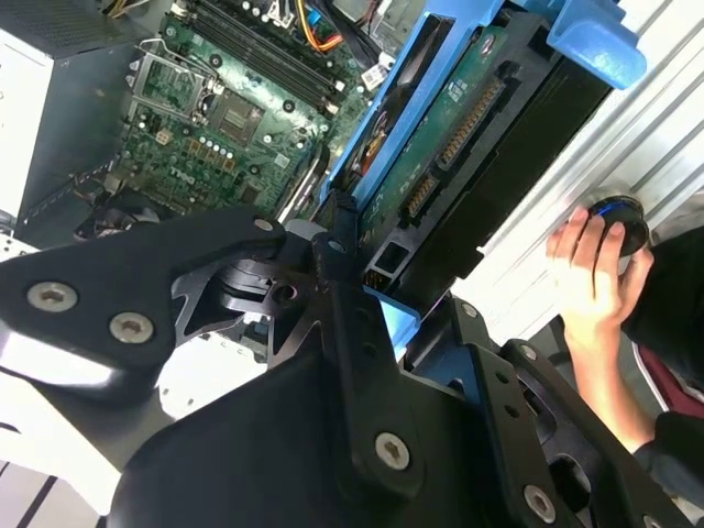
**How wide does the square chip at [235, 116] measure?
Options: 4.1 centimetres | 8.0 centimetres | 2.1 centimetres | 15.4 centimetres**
4.1 centimetres

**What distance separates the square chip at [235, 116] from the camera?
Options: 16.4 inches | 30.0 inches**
16.4 inches

